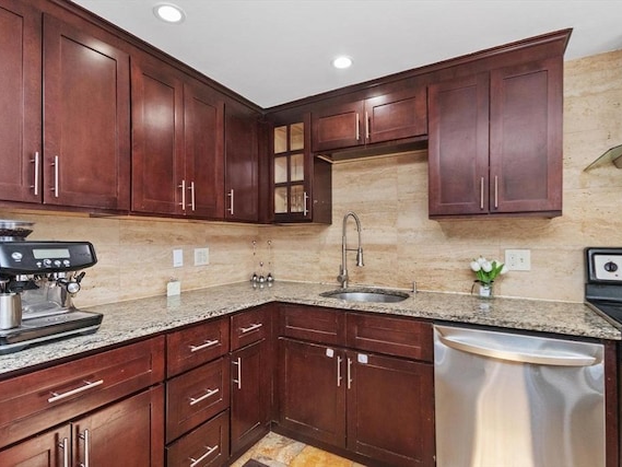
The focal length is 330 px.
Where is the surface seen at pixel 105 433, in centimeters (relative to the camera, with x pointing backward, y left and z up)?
(-129, 79, -77)

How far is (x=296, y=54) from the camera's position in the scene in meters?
1.88

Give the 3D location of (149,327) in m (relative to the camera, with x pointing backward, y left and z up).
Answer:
(-1.46, 0.71, -0.41)

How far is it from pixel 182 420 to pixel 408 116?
2108mm

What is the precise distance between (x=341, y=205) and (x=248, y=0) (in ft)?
5.13

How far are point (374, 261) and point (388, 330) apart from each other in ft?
2.53

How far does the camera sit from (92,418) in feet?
4.10

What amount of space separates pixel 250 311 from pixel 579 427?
1.68 m

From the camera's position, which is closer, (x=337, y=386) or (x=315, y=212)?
(x=337, y=386)

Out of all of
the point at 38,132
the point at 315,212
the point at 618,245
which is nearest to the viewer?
the point at 38,132

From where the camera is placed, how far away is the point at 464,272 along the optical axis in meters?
2.22

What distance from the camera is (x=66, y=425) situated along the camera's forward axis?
118 centimetres

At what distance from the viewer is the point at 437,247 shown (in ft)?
7.60

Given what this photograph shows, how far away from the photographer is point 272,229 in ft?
10.0

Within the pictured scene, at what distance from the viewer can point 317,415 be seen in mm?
2084

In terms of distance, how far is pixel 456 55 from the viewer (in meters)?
1.92

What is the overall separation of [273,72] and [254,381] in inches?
75.8

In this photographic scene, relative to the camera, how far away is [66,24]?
1454 mm

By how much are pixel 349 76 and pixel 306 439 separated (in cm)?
235

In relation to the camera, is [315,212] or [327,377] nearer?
[327,377]

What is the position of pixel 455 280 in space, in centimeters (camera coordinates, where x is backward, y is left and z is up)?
(-225, -97, -32)

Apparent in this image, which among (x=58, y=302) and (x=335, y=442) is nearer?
(x=58, y=302)

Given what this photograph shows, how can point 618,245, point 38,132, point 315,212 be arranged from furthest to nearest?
1. point 315,212
2. point 618,245
3. point 38,132
